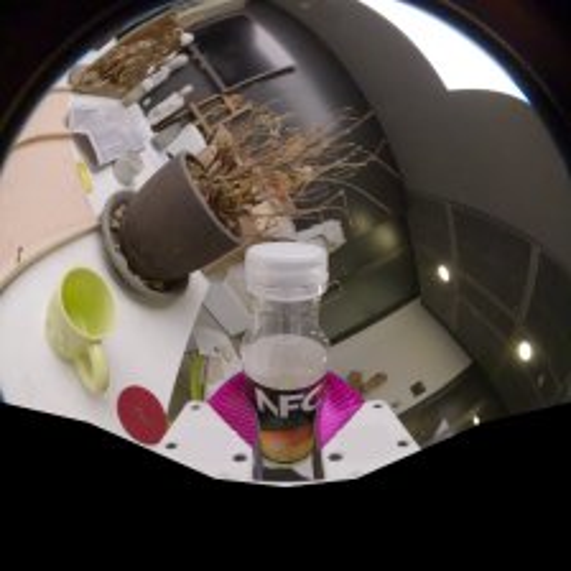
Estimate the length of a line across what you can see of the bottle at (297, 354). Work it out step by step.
Real span ~ 3.9 cm
Edge pixels: (243, 354), (327, 354)
Span in the image = 327 - 243 = 84 px
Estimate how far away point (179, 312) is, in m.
0.45
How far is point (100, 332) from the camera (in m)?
0.16
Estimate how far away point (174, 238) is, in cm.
31.3
